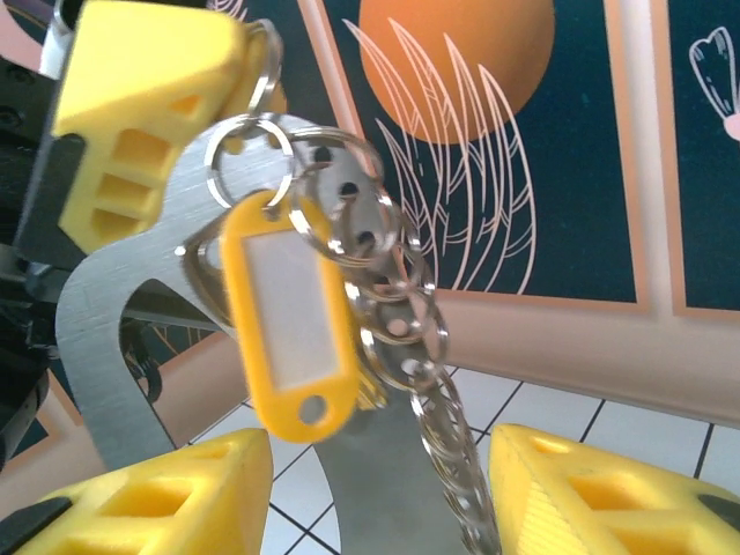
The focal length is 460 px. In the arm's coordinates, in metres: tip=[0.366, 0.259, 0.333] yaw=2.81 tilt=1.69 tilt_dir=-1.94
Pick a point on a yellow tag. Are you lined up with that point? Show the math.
Yellow tag: pixel (283, 306)
Going straight down, the gripper lands at: (379, 450)
Gap right in the picture ≈ -0.008 m
Gap up in the picture ≈ 0.002 m
Picture right, in the arm's axes = (cos(yaw), sin(yaw)) = (cos(2.81), sin(2.81)) = (-0.946, 0.326)
Picture up, in the arm's axes = (-sin(yaw), cos(yaw)) = (-0.326, -0.946)
Move = gap right × picture right + gap up × picture up = -0.008 × (-0.946, 0.326) + 0.002 × (-0.326, -0.946) = (0.007, -0.005) m
Target = tip + move = (0.366, 0.259) + (0.007, -0.005) = (0.373, 0.254) m
Distance to move = √(0.007² + (-0.005)²) = 0.009 m
Lined up (within 0.02 m)? 0.009 < 0.02, so yes
